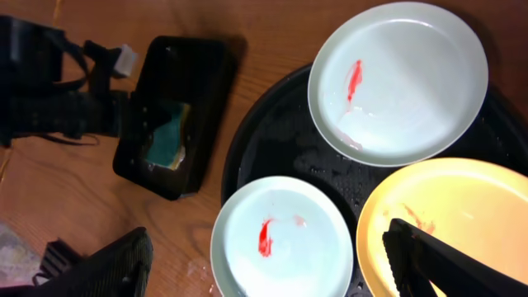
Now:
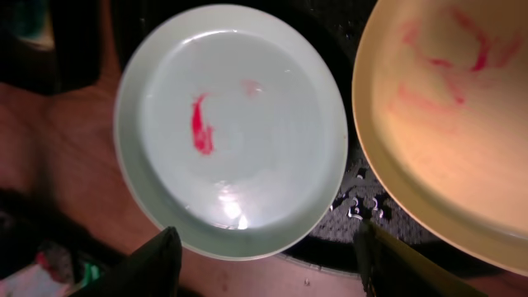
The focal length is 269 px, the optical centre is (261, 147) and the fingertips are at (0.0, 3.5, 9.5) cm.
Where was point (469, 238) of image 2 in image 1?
out of view
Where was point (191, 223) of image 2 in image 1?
out of view
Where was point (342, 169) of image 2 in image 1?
[349, 279]
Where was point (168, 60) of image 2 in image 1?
[253, 197]
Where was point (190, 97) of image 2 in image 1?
[262, 219]
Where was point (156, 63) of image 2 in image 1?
[245, 197]
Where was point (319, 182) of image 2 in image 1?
[335, 286]
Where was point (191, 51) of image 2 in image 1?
[268, 195]
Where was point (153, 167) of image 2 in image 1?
[228, 262]
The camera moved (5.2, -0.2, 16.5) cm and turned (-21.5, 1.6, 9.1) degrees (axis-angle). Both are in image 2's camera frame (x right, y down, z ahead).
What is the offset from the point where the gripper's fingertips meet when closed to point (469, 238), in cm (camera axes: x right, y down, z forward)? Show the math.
Same point in image 1: out of view, so can't triangulate
Depth by eye ≈ 15.6 cm
Right of the camera ≈ 12.3 cm
Down from the camera ≈ 5.3 cm
From the fingertips = (right, down, depth) − fingertips = (12.3, 5.3, 15.6) − (0.0, 3.5, 9.5) = (12.3, 1.8, 6.1) cm
Between the fingers? no
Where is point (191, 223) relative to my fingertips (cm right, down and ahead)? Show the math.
Same point in image 1: out of view, so can't triangulate
Depth by eye ≈ 23.3 cm
Right of the camera = (x − centre x) × depth / focal length = (191 − 261) × 23.3 / 269 = -6.1 cm
Down from the camera = (y − centre y) × depth / focal length = (223 − 147) × 23.3 / 269 = 6.6 cm
From the fingertips = (right, down, depth) − fingertips = (-6.1, 6.6, 23.3) − (0.0, 3.5, 9.5) = (-6.1, 3.1, 13.8) cm
Between the fingers? no
